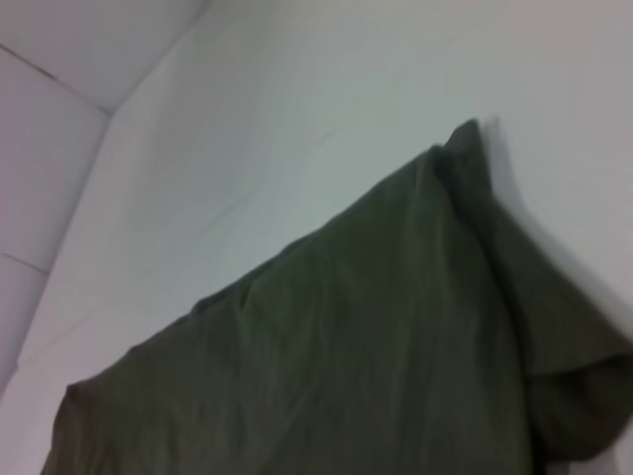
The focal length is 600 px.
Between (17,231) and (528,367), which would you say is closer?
(528,367)

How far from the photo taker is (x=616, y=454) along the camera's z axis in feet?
0.72

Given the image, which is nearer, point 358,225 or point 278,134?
point 358,225

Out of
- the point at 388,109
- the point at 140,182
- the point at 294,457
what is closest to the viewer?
the point at 294,457

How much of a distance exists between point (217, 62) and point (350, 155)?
48.6cm

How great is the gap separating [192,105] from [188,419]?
0.54 metres

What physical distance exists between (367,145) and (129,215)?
50.6 cm

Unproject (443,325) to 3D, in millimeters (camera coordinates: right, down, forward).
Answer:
(59, 41, 292)

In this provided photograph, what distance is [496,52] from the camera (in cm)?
37.7

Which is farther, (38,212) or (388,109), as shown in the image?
(38,212)

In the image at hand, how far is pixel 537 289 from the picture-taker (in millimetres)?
266

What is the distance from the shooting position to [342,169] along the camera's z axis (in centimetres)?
45.0

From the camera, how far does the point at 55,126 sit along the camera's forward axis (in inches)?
47.26

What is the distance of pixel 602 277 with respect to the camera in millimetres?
249

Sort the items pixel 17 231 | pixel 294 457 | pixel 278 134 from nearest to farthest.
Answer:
pixel 294 457
pixel 278 134
pixel 17 231

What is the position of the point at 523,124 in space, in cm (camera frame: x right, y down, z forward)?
(10.9, -6.3, 32.7)

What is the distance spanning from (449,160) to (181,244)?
1.198 feet

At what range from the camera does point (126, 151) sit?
103.7cm

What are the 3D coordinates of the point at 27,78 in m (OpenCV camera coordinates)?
(-0.579, -0.319, 1.188)

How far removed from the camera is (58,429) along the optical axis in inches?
24.39

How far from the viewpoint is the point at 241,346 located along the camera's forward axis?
0.42 meters

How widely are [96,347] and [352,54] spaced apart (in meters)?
0.43

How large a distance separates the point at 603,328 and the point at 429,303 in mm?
91
